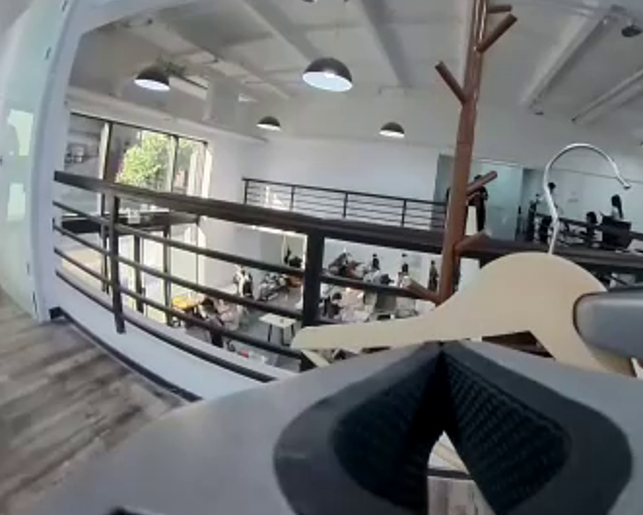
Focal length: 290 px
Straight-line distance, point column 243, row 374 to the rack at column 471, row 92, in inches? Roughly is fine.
roughly 61 in
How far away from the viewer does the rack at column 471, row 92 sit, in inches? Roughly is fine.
roughly 17 in
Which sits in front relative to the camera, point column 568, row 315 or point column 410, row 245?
point column 568, row 315
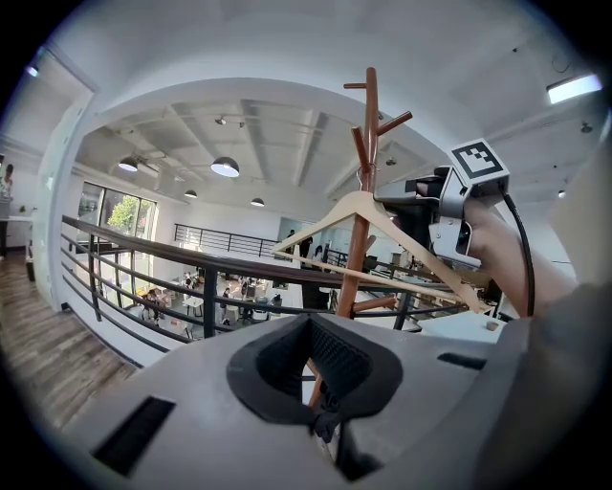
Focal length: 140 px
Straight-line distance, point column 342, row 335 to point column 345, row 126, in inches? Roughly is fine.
roughly 148 in
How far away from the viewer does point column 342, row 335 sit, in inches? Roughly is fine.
roughly 3 in
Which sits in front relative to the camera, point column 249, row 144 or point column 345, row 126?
point column 345, row 126
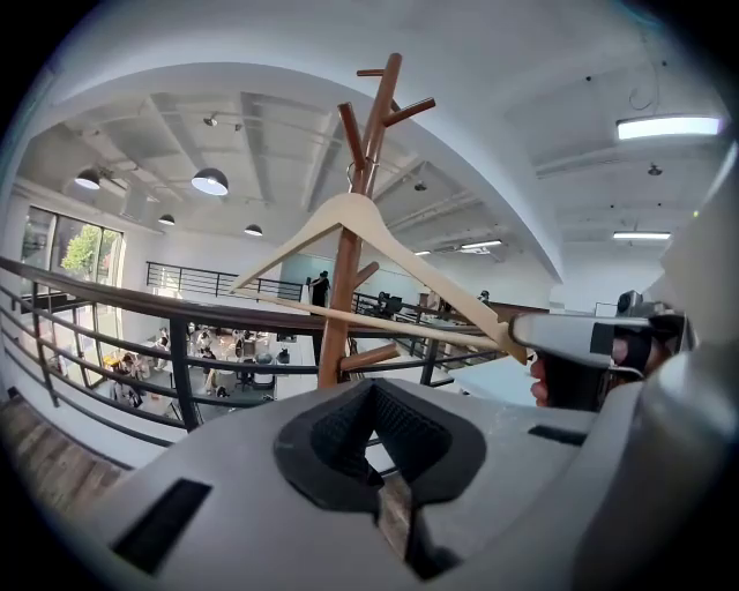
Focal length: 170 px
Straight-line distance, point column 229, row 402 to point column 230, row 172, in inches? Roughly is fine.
roughly 196 in
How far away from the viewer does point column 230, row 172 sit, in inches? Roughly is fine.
roughly 117 in
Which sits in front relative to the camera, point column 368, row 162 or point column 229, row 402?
point column 368, row 162
